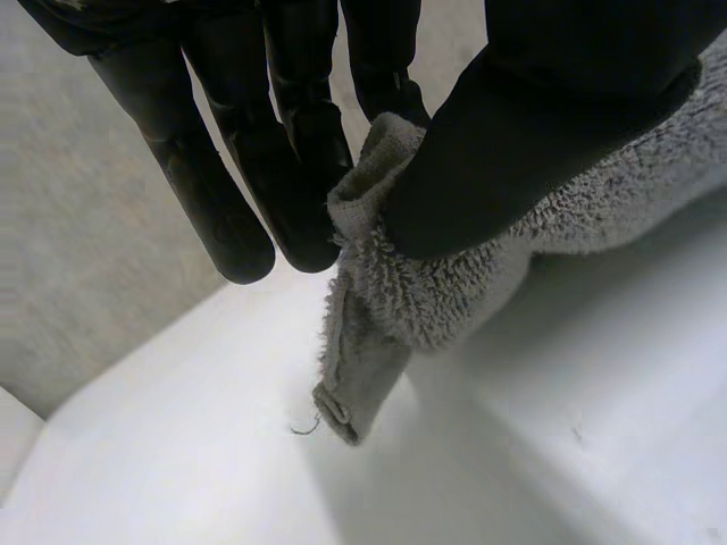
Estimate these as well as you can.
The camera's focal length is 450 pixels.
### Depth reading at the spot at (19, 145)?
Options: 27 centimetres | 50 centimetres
50 centimetres

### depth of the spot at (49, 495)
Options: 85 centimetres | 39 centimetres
39 centimetres

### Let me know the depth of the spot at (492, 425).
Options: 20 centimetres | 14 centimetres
20 centimetres

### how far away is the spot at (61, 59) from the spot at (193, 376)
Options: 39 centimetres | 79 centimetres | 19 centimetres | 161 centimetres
39 centimetres

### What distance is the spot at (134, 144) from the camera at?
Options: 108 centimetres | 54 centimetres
54 centimetres

